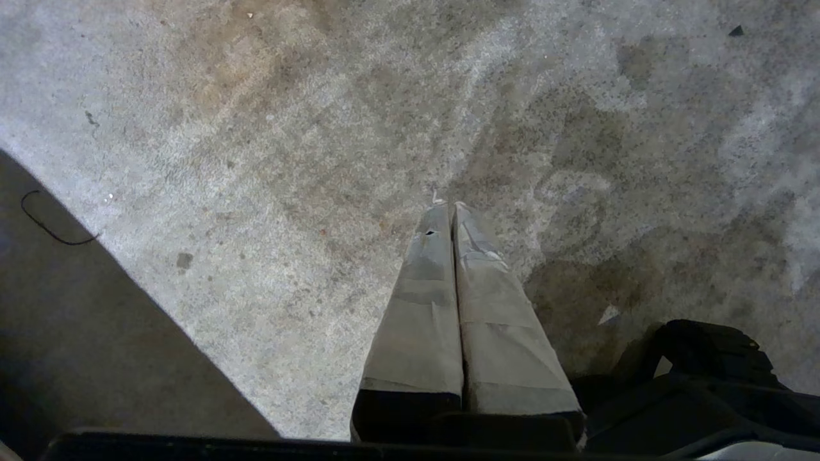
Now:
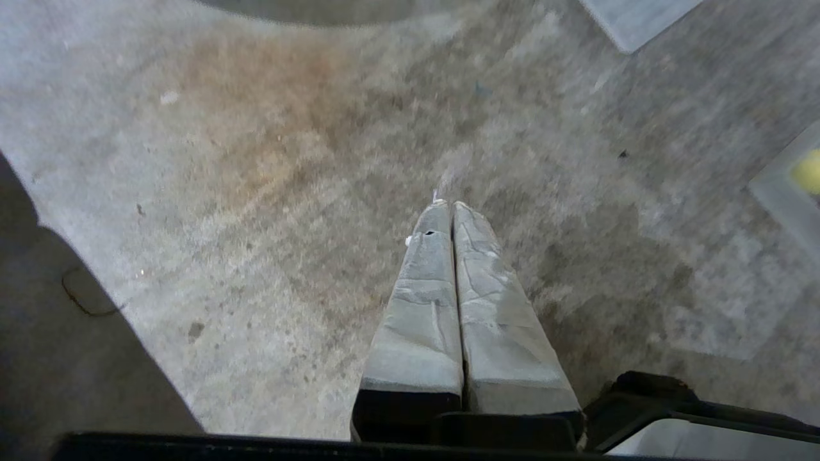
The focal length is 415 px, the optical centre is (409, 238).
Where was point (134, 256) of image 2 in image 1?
[98, 176]
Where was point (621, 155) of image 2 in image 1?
[734, 32]
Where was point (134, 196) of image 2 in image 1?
[80, 101]
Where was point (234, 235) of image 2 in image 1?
[210, 150]
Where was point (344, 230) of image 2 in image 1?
[345, 143]
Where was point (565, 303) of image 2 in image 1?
[619, 235]
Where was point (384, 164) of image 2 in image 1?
[394, 51]
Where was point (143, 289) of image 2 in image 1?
[117, 215]
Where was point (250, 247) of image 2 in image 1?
[231, 165]
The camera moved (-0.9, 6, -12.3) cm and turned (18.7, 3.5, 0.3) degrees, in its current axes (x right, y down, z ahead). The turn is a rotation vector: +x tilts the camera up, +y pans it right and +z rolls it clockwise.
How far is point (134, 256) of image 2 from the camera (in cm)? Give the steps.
Same point in image 1: (98, 176)
Lens distortion: small
With the camera's turn undone = (98, 176) rotated by (-18.7, -3.5, -0.3) degrees = (55, 315)
Parallax in x = 55 − 134 = -79 px
Pixels from centre = 55 − 409 = -354 px
Depth = (focal length × move right − pixels from centre × move ahead) ÷ parallax = (415 × (-0.9) − (-354) × (-12.3)) ÷ (-79) = (-373.5 − 4354.2) ÷ (-79) = -4727.7 ÷ (-79) = 59.8 cm
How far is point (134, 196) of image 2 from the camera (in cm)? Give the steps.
Same point in image 1: (80, 101)
Lens distortion: small
With the camera's turn undone = (80, 101) rotated by (-18.7, -3.5, -0.3) degrees = (55, 240)
Parallax in x = 55 − 134 = -79 px
Pixels from centre = 55 − 409 = -354 px
Depth = (focal length × move right − pixels from centre × move ahead) ÷ parallax = (415 × (-0.9) − (-354) × (-12.3)) ÷ (-79) = (-373.5 − 4354.2) ÷ (-79) = -4727.7 ÷ (-79) = 59.8 cm
